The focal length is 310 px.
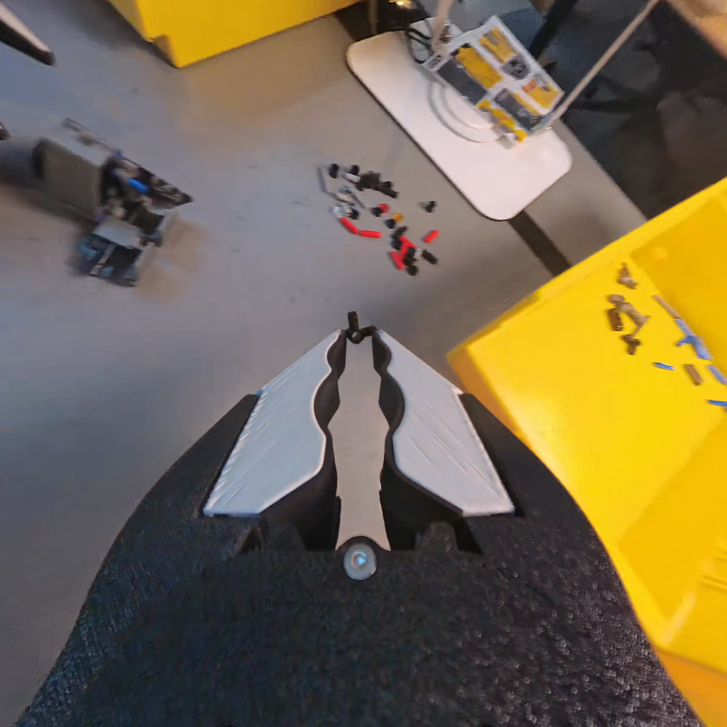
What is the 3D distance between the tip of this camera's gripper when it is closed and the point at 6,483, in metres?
0.200

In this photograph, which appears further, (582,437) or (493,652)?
(582,437)

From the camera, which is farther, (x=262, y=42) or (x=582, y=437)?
(x=262, y=42)

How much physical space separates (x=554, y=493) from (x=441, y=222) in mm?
263

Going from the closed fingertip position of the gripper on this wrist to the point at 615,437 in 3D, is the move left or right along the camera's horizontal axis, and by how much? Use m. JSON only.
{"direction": "right", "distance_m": 0.215}

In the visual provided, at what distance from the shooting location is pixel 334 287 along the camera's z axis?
9.19 inches

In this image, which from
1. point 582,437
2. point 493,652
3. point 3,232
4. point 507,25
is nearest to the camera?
point 493,652

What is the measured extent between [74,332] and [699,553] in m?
0.422

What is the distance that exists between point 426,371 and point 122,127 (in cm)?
28.5

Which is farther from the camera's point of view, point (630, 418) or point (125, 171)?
point (630, 418)

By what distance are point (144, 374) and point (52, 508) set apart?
8.0cm

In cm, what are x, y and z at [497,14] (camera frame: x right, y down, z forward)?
(70.6, -183.6, 160.5)

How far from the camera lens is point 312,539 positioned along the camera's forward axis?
0.186 metres

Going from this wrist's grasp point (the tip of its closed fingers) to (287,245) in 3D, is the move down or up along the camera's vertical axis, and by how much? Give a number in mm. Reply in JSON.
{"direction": "up", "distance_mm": 76}

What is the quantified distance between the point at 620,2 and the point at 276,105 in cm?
327.4

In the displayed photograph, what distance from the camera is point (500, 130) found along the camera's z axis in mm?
312

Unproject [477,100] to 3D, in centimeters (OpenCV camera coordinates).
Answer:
(11.6, -26.7, 31.1)

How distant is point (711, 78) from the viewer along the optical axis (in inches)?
47.11

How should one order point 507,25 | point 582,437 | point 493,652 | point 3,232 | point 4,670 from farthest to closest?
1. point 507,25
2. point 582,437
3. point 3,232
4. point 4,670
5. point 493,652

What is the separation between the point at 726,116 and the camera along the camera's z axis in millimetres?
1846

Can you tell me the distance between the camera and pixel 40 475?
16.2 cm

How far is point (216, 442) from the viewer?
0.257 ft

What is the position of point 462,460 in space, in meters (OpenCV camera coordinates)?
(0.024, 0.023, 0.074)

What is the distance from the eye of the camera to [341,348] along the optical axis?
0.126m

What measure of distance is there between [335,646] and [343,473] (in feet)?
0.534

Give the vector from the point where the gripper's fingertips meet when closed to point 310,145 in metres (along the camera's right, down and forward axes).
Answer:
(-0.045, -0.172, 0.107)

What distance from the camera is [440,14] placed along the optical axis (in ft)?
0.943
